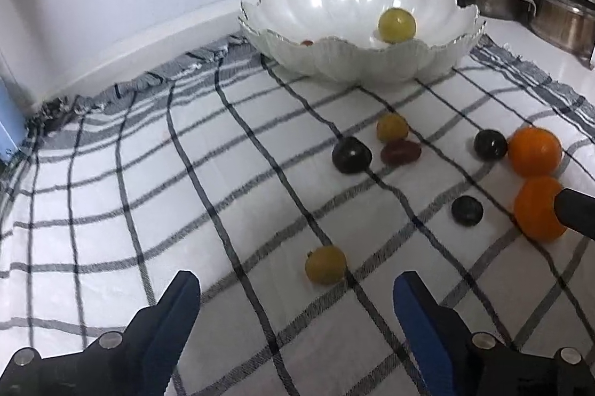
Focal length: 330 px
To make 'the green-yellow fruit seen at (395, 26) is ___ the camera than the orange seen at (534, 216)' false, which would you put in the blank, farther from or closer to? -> Closer to
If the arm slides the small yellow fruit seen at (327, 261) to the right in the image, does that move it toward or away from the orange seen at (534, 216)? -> Toward
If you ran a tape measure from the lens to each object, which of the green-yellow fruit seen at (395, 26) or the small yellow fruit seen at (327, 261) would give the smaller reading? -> The small yellow fruit
